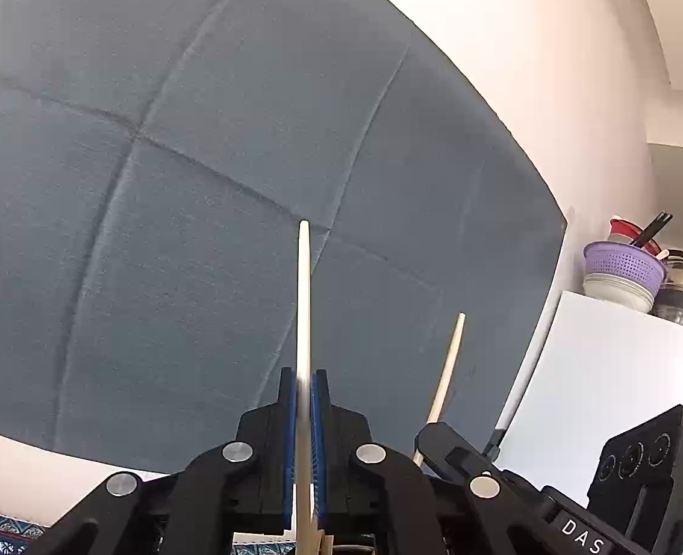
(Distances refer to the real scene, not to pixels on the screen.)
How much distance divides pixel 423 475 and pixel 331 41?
0.395 m

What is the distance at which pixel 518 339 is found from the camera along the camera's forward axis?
692 millimetres

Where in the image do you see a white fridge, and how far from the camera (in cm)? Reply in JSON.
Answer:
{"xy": [603, 378], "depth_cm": 63.9}

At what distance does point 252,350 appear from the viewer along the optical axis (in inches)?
13.89

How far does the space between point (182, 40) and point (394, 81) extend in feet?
0.800

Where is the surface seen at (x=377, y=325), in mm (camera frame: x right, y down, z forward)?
(44, 57, 443)

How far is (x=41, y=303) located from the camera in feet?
0.752

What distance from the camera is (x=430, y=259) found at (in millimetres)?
477

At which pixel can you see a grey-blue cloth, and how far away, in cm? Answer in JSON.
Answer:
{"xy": [121, 168], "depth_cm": 25.1}

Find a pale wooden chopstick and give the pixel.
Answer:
(303, 306)

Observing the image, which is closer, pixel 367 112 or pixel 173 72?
pixel 173 72

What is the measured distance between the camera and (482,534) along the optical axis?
55 millimetres

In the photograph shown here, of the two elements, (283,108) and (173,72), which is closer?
(173,72)

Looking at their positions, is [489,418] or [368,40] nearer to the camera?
[368,40]

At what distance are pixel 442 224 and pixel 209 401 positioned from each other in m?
0.356

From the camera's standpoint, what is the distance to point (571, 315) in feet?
2.445

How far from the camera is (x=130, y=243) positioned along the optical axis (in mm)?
267

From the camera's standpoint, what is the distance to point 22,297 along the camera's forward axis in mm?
219

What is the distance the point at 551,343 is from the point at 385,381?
0.528 m

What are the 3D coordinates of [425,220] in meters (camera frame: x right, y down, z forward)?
(0.107, -0.073, 0.458)
